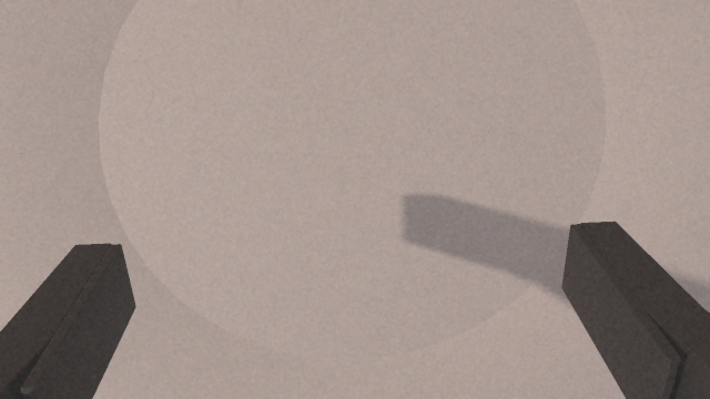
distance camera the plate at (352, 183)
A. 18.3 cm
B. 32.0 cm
A
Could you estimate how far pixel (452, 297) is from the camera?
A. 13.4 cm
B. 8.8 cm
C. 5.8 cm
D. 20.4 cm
D
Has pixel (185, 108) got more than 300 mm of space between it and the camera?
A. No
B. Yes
A
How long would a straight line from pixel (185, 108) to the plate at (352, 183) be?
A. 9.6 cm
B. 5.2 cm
B
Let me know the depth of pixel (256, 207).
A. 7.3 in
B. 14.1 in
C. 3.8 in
A
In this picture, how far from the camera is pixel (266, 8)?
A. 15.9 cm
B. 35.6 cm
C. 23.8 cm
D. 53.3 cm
A
